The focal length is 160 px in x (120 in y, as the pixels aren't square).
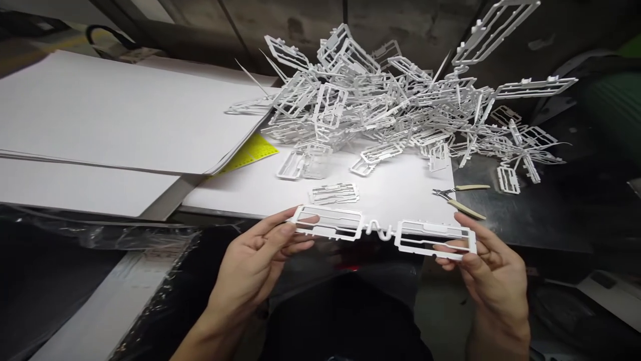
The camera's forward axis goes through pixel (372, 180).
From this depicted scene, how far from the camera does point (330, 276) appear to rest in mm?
416

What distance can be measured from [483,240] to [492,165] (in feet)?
1.045

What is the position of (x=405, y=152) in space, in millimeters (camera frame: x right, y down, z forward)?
(81, -91, 388)

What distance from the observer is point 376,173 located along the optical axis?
0.340 m

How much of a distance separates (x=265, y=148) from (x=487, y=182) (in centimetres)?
52.0

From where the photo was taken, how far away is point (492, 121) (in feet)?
1.692

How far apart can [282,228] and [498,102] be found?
0.703 m

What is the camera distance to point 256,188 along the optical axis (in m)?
0.294

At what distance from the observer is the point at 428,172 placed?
363mm

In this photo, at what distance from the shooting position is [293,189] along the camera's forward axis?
0.299 metres

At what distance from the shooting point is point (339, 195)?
1.002 feet

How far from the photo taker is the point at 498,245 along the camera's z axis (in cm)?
18.5

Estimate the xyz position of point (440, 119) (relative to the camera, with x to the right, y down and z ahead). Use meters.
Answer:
(0.146, -0.172, 0.340)

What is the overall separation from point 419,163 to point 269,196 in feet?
1.059

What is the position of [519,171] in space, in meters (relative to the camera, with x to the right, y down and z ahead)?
(0.377, -0.031, 0.408)

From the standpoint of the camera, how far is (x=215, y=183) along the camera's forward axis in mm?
293

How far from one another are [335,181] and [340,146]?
111 millimetres

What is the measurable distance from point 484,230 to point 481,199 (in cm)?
19.8
